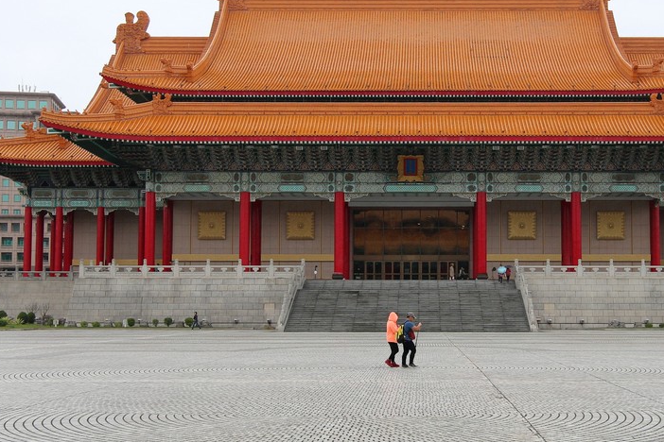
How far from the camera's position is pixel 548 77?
40749 mm

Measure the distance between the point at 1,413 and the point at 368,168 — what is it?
1169 inches

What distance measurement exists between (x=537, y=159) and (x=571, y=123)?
8.10 ft

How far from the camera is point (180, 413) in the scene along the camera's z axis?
10039mm

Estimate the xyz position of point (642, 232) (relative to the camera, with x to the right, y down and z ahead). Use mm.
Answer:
(17299, 637, 39803)

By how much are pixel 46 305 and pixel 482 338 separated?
23385 millimetres

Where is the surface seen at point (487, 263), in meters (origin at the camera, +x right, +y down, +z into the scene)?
(8.69, 2.39, 40.79)

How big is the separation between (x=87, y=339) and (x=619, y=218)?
2808 centimetres

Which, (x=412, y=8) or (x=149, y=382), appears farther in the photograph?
(x=412, y=8)

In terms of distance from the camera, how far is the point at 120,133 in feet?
120

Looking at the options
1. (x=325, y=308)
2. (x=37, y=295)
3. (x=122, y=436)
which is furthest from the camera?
(x=37, y=295)

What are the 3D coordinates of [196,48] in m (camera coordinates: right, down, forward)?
(-8.64, -11.14, 49.57)

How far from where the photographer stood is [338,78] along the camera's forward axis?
42165 millimetres

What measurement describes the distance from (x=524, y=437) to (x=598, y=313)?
25068 millimetres

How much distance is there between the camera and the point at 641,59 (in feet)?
147

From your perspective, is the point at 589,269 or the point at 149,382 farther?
the point at 589,269

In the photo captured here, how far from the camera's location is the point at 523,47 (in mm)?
44197

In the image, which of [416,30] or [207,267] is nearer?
[207,267]

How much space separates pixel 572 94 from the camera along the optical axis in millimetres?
38380

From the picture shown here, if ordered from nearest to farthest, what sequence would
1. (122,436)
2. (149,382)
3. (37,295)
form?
(122,436), (149,382), (37,295)

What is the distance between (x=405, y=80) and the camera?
41260mm

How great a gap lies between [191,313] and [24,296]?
10436 mm

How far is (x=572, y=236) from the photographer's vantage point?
37068 mm
